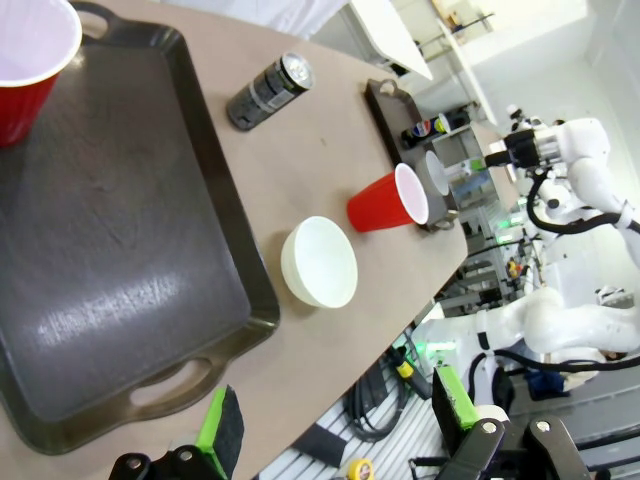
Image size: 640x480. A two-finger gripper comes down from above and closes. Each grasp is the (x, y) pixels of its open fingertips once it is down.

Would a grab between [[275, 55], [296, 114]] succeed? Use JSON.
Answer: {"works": true}

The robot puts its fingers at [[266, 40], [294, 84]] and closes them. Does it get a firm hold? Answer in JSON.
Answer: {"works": false, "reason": "finger_hits_object"}

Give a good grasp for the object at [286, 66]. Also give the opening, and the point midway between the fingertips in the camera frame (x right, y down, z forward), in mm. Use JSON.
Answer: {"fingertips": [[264, 58], [299, 105]], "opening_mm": 72, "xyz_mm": [-45, -193, 398]}

